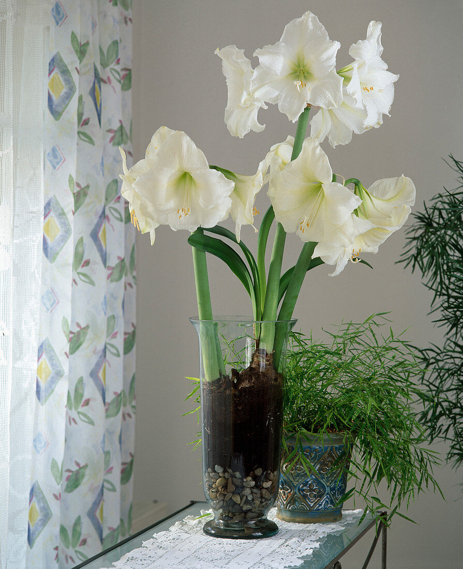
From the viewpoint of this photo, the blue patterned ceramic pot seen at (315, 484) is 4.9 feet away.
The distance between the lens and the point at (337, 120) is 4.6 feet.
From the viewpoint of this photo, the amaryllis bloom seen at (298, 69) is 4.2 feet away.
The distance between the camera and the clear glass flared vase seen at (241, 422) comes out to 4.5 feet.
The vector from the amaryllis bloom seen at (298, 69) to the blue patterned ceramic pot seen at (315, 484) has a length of 2.3 feet.
